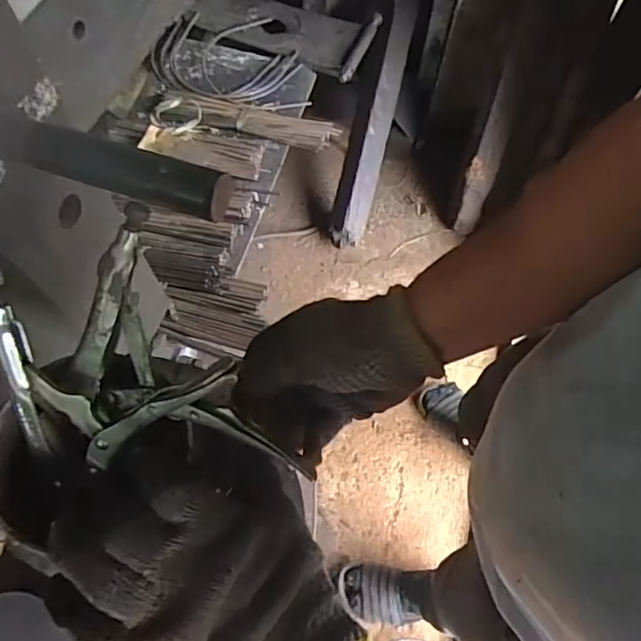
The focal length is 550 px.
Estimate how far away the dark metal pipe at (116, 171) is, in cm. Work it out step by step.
Endpoints: (26, 141), (230, 201)
Actual span ~ 14.6 cm
Apparent span = sqrt((230 - 26)**2 + (201 - 141)**2) = 213 px
Depth = focal length * actual span / apparent span = 550 * 14.6 / 213 = 37.7 cm
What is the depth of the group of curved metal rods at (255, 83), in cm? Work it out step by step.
Endpoints: (151, 70), (309, 101)
Actual span ~ 32.7 cm
Apparent span = sqrt((309 - 151)**2 + (101 - 70)**2) = 161 px
Depth = focal length * actual span / apparent span = 550 * 32.7 / 161 = 111.7 cm
